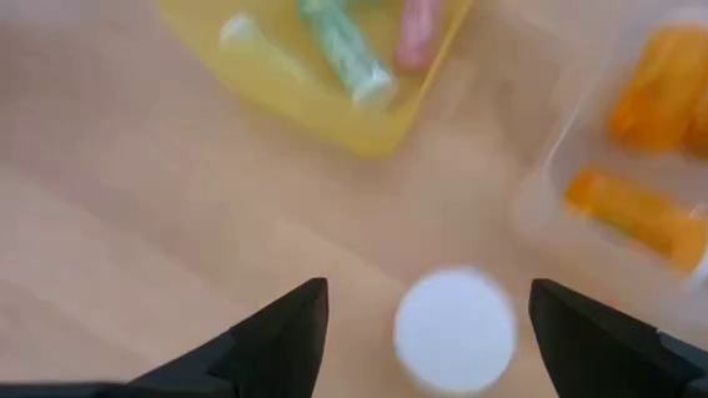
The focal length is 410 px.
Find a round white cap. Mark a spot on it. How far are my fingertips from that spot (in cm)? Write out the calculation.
Where the fingertips would meet: at (439, 293), depth ≈ 10.9 cm
Round white cap: at (455, 331), depth ≈ 14.8 cm
Ahead = object depth - fingertip depth = 14.8 - 10.9 = 3.9 cm
Right of the fingertips ≈ 1.0 cm
Down from the fingertips ≈ 2.1 cm
Total distance = sqrt(ahead^2 + right^2 + down^2) = sqrt(3.9^2 + 1.0^2 + 2.1^2) = 4.5 cm
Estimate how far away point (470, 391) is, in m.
0.144
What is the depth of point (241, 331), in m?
0.073
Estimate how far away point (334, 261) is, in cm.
21.7
